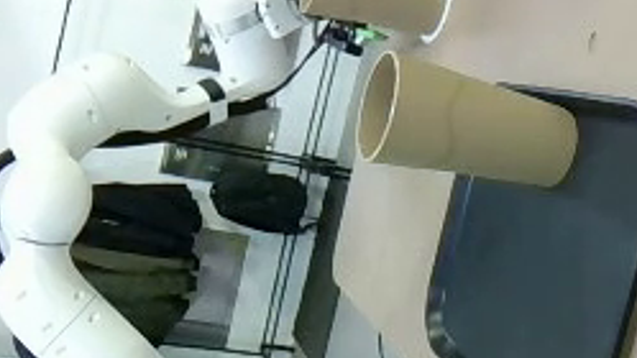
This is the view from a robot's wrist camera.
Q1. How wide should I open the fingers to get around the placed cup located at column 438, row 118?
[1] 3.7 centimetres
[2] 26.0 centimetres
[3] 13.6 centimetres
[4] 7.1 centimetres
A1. [4]

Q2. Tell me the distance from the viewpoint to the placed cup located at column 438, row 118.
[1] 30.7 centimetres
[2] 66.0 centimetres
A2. [2]

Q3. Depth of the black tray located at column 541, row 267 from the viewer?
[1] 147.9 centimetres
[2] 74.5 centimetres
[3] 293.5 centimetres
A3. [2]

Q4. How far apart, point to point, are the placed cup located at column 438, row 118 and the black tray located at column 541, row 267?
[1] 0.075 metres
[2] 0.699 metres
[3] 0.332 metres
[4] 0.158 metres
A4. [4]

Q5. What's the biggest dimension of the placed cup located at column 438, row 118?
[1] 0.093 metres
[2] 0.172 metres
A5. [2]

